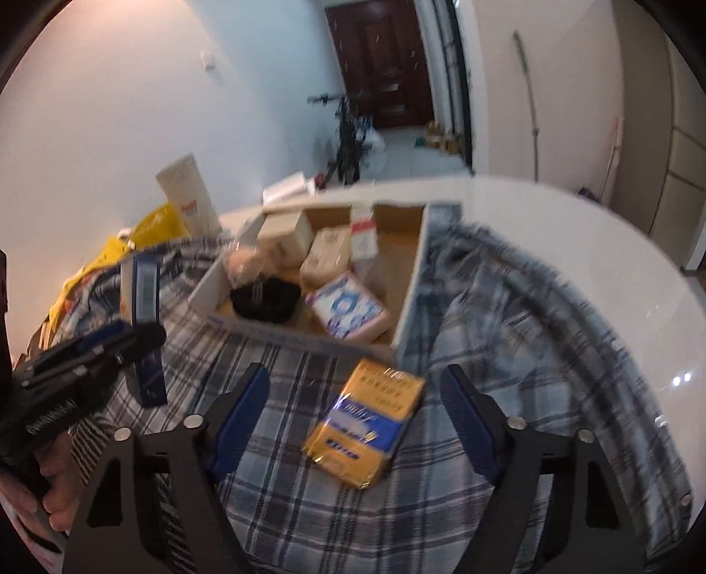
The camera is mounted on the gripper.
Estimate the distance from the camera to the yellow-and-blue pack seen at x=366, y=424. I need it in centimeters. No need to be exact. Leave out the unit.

17

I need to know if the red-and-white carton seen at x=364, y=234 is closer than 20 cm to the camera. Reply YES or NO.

NO

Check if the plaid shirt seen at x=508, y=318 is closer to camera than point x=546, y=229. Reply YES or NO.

YES

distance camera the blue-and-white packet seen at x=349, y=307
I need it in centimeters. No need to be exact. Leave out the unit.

24

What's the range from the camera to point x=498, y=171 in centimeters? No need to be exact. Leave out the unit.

122

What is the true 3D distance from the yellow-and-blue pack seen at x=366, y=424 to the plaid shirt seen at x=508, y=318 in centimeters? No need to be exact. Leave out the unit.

15

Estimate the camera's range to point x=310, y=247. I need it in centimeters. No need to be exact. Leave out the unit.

33

